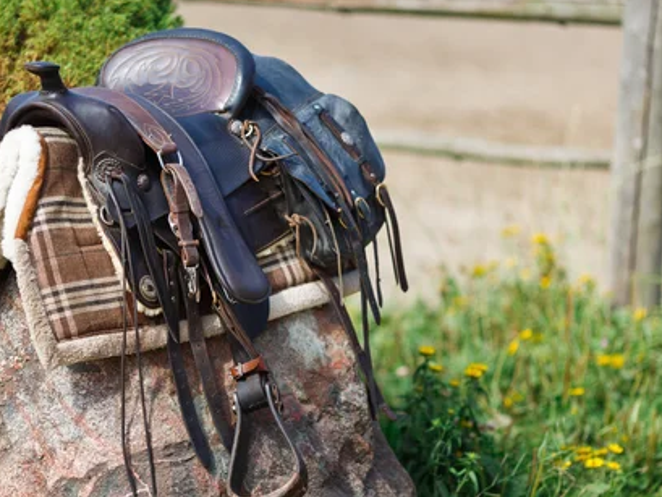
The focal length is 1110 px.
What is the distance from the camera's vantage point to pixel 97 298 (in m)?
2.00

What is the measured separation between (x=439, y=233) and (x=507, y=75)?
5.41 m

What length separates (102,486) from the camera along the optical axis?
2.02 meters

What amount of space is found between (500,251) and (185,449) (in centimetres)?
381

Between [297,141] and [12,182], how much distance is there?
23.6 inches

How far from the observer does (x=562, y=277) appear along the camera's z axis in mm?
4353

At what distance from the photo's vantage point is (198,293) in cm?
201

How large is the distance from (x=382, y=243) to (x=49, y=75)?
3959 mm

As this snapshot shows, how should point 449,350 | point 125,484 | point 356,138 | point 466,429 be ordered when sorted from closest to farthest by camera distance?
1. point 125,484
2. point 356,138
3. point 466,429
4. point 449,350

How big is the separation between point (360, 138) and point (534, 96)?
794 centimetres

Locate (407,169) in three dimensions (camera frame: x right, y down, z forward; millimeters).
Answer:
(512, -534, 7455)

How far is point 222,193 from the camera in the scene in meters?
2.13

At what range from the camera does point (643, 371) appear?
391 cm

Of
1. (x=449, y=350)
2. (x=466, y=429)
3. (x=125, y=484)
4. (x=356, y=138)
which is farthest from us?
(x=449, y=350)

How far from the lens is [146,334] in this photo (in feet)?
6.65

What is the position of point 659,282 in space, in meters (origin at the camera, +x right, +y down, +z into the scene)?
(1.28, 0.13, 4.36)

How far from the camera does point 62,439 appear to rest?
2038 millimetres

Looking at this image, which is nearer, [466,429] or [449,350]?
[466,429]

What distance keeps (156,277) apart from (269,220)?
12.9 inches

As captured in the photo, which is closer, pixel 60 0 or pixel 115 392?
pixel 115 392

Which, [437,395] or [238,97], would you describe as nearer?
[238,97]

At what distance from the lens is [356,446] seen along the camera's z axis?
90.6 inches

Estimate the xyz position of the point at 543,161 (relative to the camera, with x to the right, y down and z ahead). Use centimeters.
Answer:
(92, -38, 480)
